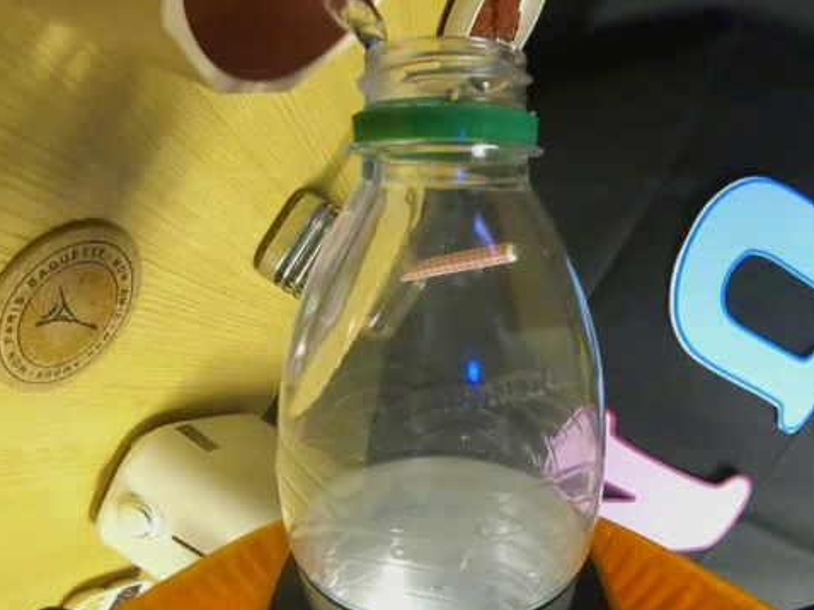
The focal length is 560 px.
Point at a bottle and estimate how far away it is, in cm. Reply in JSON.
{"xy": [441, 384], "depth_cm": 8.5}
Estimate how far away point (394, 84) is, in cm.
9.2
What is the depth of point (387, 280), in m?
0.088
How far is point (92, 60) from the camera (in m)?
0.171
